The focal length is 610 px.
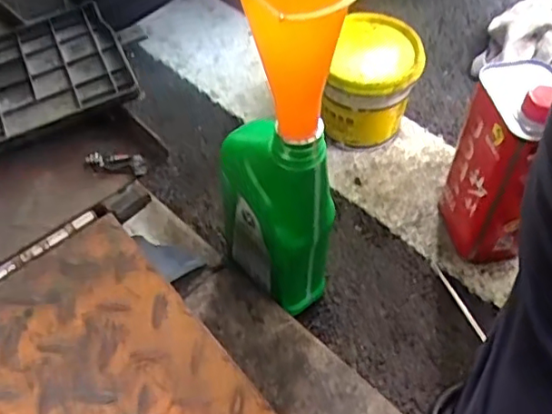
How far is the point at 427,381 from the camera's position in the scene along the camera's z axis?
56.9 cm

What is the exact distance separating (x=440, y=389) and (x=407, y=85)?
1.030ft

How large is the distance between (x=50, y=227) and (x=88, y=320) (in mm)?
76

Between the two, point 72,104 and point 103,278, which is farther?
point 72,104

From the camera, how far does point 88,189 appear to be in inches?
17.87

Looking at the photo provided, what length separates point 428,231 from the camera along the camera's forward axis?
2.189ft

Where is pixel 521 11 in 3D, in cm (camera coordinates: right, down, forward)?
(34.7, -27.6, 85.7)

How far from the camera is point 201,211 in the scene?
0.681 m

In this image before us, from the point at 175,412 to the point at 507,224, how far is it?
369 millimetres

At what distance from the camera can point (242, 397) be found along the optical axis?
0.408m

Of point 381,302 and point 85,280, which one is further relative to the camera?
point 381,302

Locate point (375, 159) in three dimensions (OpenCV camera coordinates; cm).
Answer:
(11.9, -5.7, 73.0)

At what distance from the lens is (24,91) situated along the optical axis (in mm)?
493

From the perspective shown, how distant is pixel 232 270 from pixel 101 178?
17.8 centimetres

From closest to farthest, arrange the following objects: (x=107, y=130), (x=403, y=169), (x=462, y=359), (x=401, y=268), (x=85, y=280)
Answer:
1. (x=85, y=280)
2. (x=107, y=130)
3. (x=462, y=359)
4. (x=401, y=268)
5. (x=403, y=169)

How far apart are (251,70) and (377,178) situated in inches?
9.97

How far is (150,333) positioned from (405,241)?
1.117 feet

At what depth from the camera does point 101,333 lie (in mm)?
407

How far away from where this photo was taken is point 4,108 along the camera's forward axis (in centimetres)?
48.5

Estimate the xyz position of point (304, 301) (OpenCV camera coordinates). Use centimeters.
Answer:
(2.8, 9.2, 58.8)

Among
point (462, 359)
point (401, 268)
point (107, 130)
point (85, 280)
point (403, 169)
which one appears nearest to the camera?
point (85, 280)

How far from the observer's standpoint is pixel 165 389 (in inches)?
15.68
